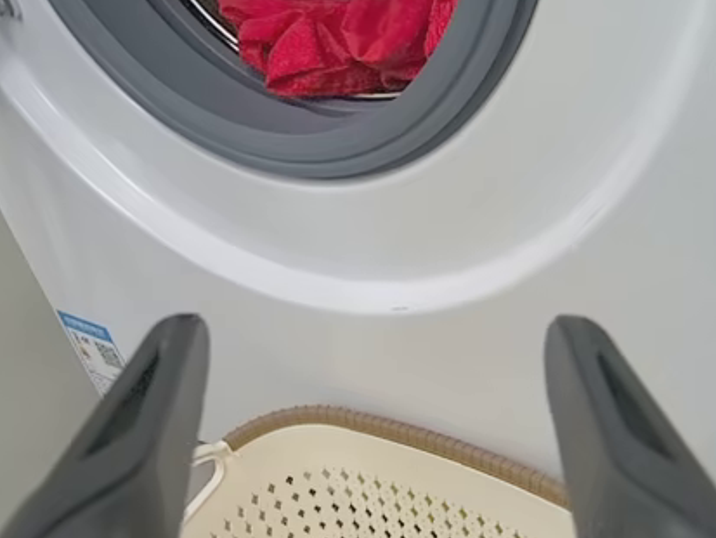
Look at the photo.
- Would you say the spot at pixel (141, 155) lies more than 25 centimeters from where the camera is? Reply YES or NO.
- YES
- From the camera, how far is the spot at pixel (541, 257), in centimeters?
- 39.6 centimeters
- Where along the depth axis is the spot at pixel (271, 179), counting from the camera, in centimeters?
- 50.1 centimeters
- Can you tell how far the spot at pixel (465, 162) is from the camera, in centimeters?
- 41.3 centimeters
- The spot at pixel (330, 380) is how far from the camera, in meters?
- 0.554 meters
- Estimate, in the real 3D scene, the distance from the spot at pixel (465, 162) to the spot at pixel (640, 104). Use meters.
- 0.098 meters
